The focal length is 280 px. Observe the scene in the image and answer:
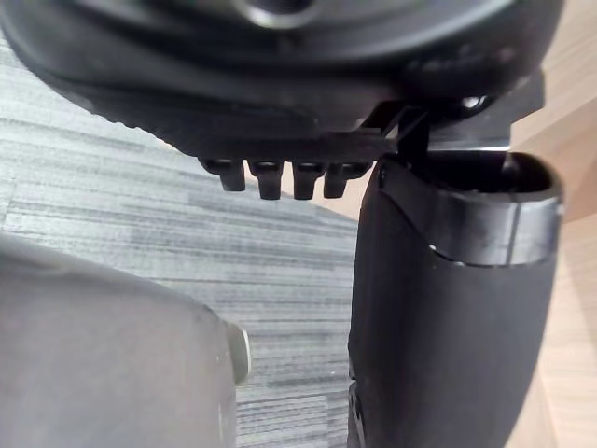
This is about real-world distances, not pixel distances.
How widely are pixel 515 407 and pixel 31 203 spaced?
0.583m

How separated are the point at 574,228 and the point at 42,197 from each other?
0.959 m

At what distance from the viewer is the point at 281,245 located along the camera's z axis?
0.547 metres

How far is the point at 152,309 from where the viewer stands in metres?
0.094

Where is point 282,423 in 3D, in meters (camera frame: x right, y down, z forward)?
(-0.044, 0.292, 0.447)

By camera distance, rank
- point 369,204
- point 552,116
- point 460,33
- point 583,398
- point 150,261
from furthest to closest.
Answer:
point 583,398
point 150,261
point 552,116
point 369,204
point 460,33

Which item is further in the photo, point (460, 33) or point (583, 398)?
point (583, 398)

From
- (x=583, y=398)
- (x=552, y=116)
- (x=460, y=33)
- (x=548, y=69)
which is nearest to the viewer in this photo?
(x=460, y=33)

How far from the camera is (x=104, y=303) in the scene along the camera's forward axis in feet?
0.260

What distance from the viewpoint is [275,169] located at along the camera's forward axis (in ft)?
0.422

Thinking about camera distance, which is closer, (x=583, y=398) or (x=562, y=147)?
(x=562, y=147)

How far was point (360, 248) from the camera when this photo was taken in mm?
72

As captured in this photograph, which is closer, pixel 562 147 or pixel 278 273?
pixel 562 147

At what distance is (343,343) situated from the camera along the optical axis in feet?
1.741

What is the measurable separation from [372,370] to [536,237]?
1.68 inches

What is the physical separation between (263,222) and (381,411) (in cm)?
50.4

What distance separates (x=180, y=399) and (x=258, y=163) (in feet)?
0.323

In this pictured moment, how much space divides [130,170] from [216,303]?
0.274m

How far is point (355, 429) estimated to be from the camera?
81 millimetres

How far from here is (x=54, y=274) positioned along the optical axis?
2.88 inches

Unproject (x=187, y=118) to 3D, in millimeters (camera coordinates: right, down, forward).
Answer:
(-24, -24, 56)

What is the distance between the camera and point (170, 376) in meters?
0.109

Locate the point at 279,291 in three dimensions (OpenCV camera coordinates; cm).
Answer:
(-5.6, 9.7, 51.5)
